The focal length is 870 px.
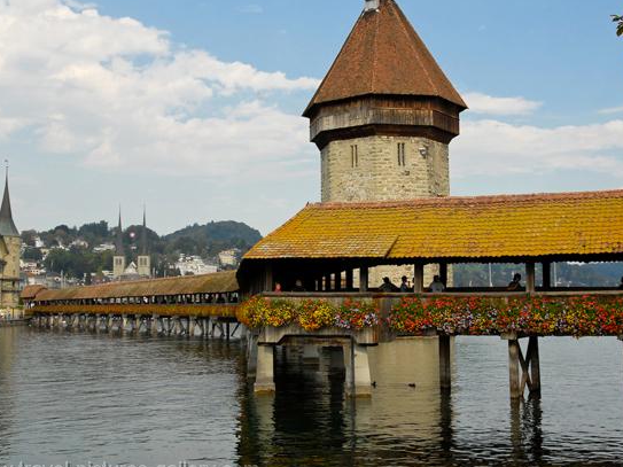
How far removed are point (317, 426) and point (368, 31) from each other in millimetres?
41607

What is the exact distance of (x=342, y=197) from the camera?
180 ft

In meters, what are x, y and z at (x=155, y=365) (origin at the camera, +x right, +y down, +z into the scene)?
(-6.95, 5.88, 39.42)

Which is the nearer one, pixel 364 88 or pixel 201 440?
pixel 201 440

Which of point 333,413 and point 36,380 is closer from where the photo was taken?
point 333,413

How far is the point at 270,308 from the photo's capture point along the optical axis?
23329 millimetres

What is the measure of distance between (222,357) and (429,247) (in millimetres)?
22684

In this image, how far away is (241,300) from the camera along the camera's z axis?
42.0m

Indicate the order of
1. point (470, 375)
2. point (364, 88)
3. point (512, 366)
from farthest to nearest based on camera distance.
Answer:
point (364, 88) > point (470, 375) > point (512, 366)

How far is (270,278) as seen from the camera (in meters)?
24.4

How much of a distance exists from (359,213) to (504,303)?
17.6 ft

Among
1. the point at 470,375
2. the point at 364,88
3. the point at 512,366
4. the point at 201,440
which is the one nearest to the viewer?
the point at 201,440

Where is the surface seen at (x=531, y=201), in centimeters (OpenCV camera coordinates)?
(618, -90, 2425)

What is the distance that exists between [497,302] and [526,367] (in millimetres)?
4354

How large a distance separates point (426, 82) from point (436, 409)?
3407 cm

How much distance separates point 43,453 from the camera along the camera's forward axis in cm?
1814

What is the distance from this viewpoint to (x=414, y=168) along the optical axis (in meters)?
54.1

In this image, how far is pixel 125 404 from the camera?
25.6m

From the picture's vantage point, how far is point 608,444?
58.9 ft

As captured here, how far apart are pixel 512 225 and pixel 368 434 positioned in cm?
721

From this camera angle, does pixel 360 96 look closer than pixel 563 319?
No

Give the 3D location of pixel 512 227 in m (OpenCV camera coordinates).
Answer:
(5.32, -0.15, 22.93)

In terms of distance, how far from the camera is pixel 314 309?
22.9 m
